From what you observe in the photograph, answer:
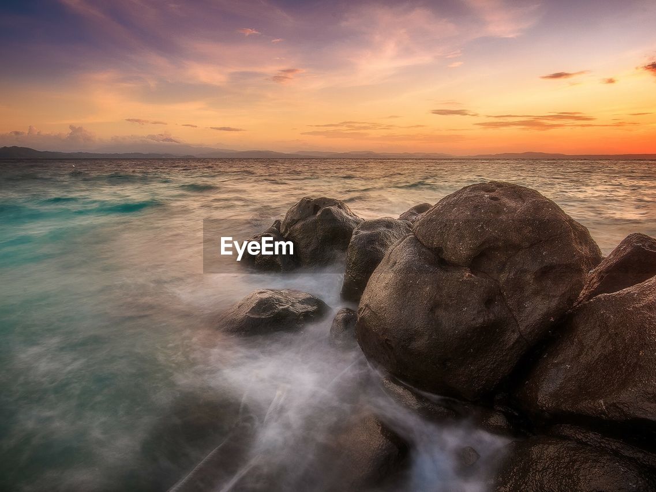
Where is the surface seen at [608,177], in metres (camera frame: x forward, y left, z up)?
(43.98, -32.05, 7.87)

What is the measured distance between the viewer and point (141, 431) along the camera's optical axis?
423cm

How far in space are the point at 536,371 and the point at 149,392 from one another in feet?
15.0

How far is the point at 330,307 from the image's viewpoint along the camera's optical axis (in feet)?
21.7

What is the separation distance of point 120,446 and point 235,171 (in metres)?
53.3

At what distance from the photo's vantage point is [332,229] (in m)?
8.15

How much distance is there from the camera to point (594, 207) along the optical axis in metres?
18.7

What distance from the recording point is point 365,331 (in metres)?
4.49

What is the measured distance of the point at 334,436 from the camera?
401 cm

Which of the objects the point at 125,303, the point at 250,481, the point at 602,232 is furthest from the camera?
the point at 602,232

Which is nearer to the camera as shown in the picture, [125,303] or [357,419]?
[357,419]

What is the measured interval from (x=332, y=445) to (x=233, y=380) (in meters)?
1.74

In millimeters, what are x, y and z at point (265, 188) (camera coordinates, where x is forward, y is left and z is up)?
(27741, 4749, 4323)

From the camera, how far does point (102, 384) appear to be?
5060mm

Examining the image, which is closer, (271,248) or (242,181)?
(271,248)

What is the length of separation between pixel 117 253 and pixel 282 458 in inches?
385

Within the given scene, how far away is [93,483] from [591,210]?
68.3 feet

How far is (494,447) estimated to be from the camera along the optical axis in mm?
3622

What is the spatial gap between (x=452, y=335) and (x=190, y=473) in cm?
293

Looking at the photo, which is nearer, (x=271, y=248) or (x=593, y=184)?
(x=271, y=248)

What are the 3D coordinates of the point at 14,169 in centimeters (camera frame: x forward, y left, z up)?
(5061, 4413, 1070)

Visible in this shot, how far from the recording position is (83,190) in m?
27.7

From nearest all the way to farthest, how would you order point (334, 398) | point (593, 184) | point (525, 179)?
point (334, 398)
point (593, 184)
point (525, 179)
